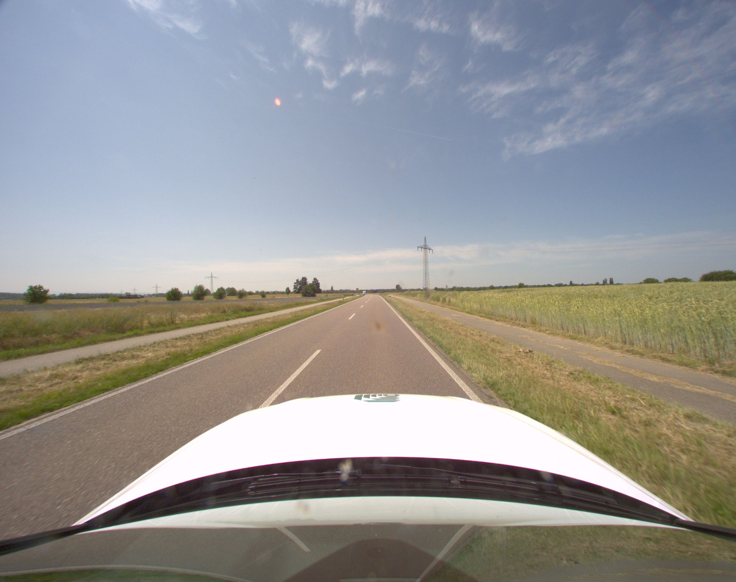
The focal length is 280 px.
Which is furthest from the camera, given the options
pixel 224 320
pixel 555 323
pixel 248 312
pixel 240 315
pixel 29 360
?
pixel 248 312

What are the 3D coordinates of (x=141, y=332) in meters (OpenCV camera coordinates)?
(-11.10, 2.01, 13.18)

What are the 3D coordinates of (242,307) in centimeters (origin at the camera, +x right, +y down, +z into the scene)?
(-1217, 171, 2562)

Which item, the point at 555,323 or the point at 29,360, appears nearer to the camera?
the point at 29,360

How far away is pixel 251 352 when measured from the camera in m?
7.39

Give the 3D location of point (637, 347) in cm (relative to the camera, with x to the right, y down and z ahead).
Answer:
(768, 168, 800)

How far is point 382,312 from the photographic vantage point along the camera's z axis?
19.7m

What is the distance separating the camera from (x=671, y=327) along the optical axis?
25.6ft

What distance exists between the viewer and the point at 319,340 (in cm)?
889

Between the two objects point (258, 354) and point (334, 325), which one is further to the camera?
point (334, 325)

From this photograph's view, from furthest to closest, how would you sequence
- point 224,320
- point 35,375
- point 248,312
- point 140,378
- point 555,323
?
point 248,312 → point 224,320 → point 555,323 → point 35,375 → point 140,378

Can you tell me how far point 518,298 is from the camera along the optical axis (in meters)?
16.7

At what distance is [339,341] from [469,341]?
3916 millimetres

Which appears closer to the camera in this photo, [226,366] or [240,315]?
[226,366]

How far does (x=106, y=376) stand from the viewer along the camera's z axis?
18.0 ft

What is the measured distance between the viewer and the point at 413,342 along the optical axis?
8.29m

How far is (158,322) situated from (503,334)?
1778cm

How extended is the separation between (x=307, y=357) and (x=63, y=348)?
32.4 feet

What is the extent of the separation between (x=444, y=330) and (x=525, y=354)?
3.20m

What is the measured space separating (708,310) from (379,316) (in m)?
12.7

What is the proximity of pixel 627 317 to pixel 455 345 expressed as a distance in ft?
22.4

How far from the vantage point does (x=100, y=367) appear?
23.1ft

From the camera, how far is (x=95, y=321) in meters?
12.7
